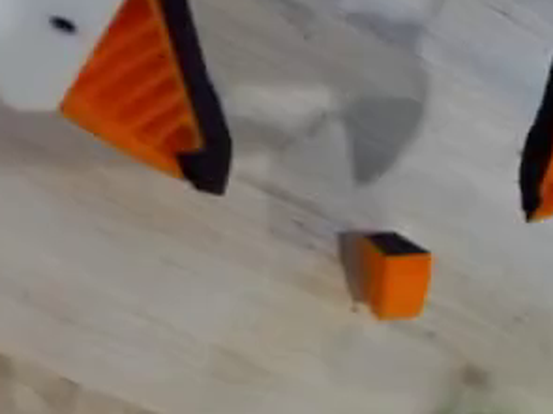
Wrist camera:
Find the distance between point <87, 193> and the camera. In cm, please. approx. 36.6 centimeters
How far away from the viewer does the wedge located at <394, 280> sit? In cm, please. approx. 28.9 centimeters
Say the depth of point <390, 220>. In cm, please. approx. 36.8 centimeters
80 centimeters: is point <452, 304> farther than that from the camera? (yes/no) no
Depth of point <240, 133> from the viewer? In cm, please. approx. 36.4 centimeters
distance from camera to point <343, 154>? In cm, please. approx. 36.5 centimeters
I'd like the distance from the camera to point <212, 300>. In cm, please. approx. 37.0 centimeters
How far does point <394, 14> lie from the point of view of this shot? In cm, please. approx. 35.9 centimeters
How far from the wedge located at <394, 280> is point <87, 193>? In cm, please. approx. 16.8 centimeters
